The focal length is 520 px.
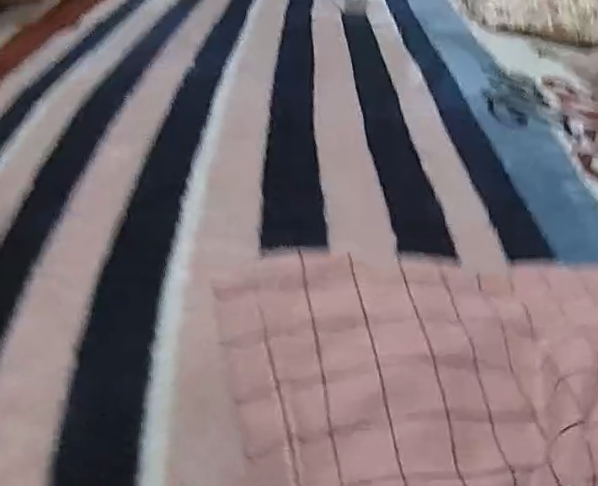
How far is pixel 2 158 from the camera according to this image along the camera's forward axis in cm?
30.3

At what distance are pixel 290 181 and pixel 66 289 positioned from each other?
138 mm

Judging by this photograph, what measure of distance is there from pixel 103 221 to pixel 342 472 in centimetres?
18.3

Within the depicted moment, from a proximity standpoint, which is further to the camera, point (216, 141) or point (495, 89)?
point (495, 89)

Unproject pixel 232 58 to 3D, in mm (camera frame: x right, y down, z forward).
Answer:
(-64, -169, 449)

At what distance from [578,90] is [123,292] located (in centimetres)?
50.7

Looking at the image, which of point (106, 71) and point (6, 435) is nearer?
point (6, 435)

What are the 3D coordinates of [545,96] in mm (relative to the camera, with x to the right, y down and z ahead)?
(236, -158, 463)

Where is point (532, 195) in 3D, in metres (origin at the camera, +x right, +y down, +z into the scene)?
(0.151, -0.036, 0.317)

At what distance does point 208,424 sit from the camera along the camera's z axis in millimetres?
171

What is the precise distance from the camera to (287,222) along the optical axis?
265mm

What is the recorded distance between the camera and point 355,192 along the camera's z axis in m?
0.293

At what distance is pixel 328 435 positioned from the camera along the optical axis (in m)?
0.146

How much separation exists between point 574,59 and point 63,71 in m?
0.563

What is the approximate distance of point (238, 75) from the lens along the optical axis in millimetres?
417

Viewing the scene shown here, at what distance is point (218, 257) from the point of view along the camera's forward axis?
0.240 metres

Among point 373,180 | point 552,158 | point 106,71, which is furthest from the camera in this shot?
point 106,71

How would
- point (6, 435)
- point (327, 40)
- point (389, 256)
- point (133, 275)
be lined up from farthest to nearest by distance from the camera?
point (327, 40) → point (389, 256) → point (133, 275) → point (6, 435)

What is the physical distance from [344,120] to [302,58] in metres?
0.129

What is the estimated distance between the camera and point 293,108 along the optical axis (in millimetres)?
375

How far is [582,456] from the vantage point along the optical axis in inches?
5.39

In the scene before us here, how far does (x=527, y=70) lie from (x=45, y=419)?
1.822 feet

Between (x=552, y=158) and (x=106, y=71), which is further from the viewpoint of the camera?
(x=106, y=71)
